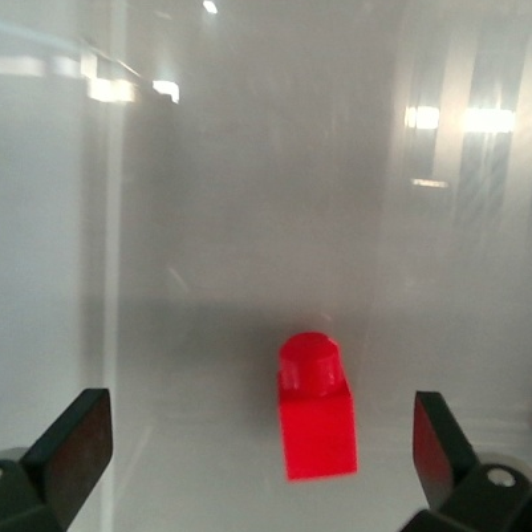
The physical width of the red block @ <316, 407> comes out to 1.2 inches.
The actual length of the red block @ <316, 407> is close to 2.4 inches.
From where the picture was taken, the red block @ <316, 407> is about 8.3 inches away.
